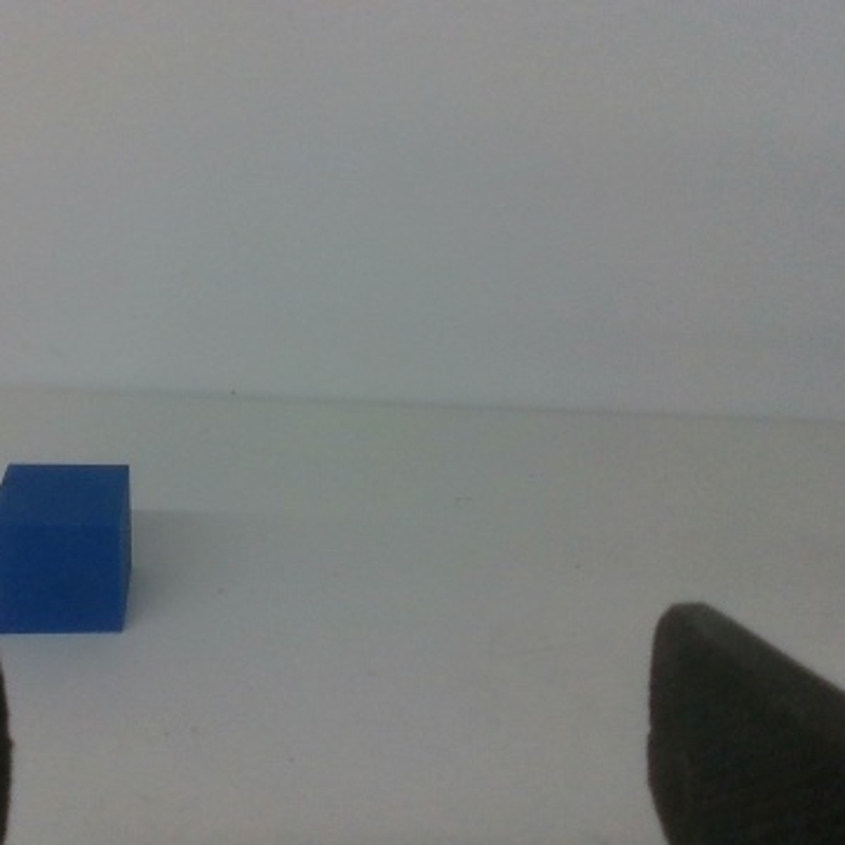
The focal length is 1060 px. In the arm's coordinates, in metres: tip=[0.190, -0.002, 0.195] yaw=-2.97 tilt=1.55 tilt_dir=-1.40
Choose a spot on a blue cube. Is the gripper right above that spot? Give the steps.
Blue cube: pixel (57, 548)
Spot straight below the gripper: below the image
Offset right in the image ≈ -0.096 m
Offset up in the image ≈ 0.268 m
Image right, in the arm's axes = (cos(yaw), sin(yaw)) = (cos(-2.97), sin(-2.97)) = (-0.985, -0.171)
Image up, in the arm's axes = (-sin(yaw), cos(yaw)) = (0.171, -0.985)
Move = offset right × image right + offset up × image up = -0.096 × (-0.985, -0.171) + 0.268 × (0.171, -0.985) = (0.140, -0.248) m
New position = tip + move = (0.190, -0.002) + (0.140, -0.248) = (0.330, -0.250) m
Distance to move = √(0.140² + (-0.248)²) = 0.285 m
Lined up (within 0.02 m)? 0.285 ≥ 0.02, so no
